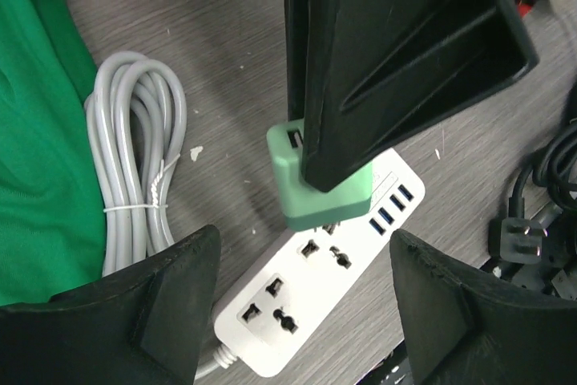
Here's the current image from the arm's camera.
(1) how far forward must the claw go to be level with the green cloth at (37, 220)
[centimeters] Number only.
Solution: 1.8
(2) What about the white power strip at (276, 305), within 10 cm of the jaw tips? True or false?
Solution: true
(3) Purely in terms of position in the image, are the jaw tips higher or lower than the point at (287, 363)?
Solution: higher
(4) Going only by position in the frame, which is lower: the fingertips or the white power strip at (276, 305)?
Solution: the white power strip at (276, 305)
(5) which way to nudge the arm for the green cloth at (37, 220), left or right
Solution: left
